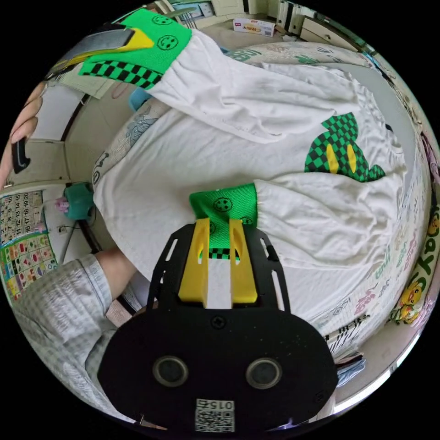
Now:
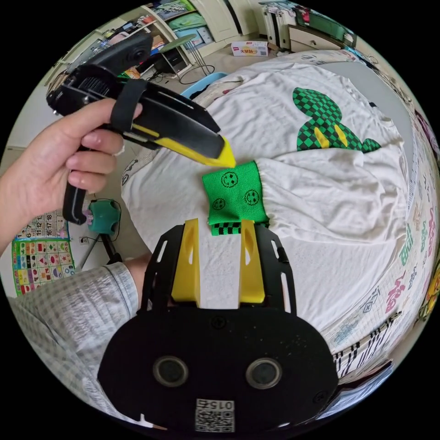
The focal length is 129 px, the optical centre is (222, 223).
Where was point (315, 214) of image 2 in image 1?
[306, 243]
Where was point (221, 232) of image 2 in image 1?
[209, 257]
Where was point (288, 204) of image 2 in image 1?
[281, 235]
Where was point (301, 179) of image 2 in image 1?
[301, 208]
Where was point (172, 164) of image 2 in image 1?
[150, 166]
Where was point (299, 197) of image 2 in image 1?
[294, 227]
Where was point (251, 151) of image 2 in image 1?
[252, 162]
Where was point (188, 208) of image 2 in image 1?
[171, 223]
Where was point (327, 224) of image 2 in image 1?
[314, 253]
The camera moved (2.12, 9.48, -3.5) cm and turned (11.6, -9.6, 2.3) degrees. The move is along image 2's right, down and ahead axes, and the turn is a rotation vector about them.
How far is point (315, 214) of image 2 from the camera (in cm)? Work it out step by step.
Match in image 1: (306, 243)
Lens distortion: too large to triangulate
Estimated depth ≈ 22.3 cm
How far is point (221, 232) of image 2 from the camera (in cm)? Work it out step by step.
Match in image 1: (209, 257)
Lens distortion: small
With the camera's turn undone = (209, 257) rotated by (-11.6, 9.6, -2.3) degrees = (233, 287)
Parallax in y = 287 - 232 = 55 px
Pixels from centre = 287 - 223 = 64 px
Depth = (focal length × move down - pixels from centre × move ahead) / parallax = (129 × 9.48 - 64 × (-3.5)) / 55 = (1222.92 - (-224)) / 55 = 1446.92 / 55 = 26.3 cm
